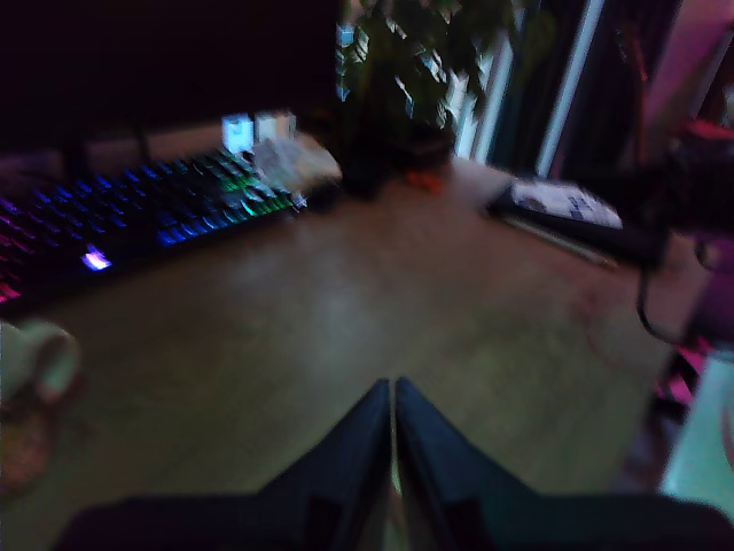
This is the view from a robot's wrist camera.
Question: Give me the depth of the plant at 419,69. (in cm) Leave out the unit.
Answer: 69.3

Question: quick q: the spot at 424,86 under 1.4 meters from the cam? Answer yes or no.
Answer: Yes.

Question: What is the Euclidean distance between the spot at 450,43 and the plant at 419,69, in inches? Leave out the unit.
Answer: 2.0

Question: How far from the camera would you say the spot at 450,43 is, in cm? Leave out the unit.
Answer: 68.7

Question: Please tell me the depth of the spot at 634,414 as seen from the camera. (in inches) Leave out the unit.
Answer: 15.8

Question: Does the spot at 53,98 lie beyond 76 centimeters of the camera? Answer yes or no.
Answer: No.

